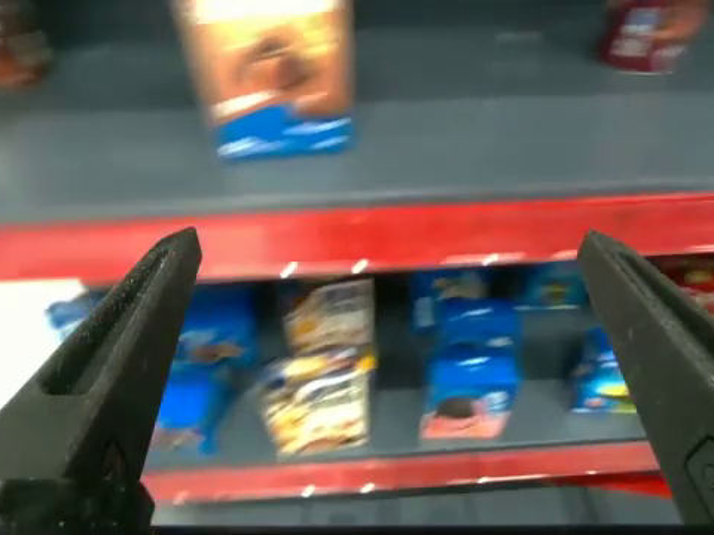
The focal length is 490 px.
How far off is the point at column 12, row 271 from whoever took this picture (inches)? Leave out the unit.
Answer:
12.0
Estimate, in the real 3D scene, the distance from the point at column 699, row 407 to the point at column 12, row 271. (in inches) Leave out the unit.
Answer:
13.9
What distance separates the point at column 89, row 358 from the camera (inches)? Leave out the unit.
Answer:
3.4
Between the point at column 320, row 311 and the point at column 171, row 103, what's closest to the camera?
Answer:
point at column 171, row 103
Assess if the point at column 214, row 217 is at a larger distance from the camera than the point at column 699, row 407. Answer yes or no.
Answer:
Yes
